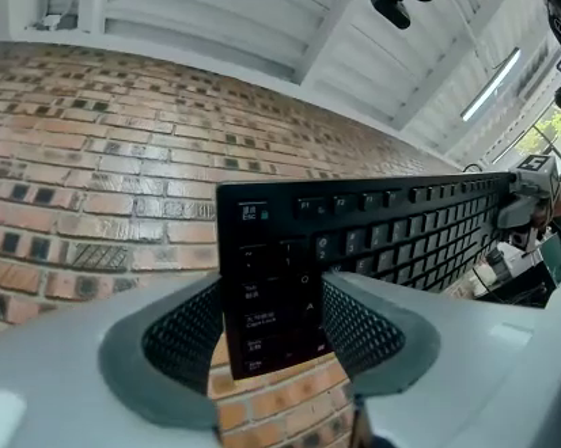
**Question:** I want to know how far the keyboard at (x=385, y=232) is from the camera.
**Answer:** Roughly 4.3 inches.

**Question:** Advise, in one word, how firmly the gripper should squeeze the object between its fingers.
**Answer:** Gently

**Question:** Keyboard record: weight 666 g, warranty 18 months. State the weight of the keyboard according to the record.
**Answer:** The keyboard weighs 666 g.

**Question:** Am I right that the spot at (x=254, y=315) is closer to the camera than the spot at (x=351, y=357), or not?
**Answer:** No.

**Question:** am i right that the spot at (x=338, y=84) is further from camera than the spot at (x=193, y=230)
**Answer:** Yes.

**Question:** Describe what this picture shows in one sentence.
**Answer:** A gripper holds one end of a black keyboard in front of a brick surface, with a white beamed ceiling and another device at the far end of the keyboard.

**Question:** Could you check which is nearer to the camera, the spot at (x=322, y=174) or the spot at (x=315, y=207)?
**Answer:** The spot at (x=315, y=207).

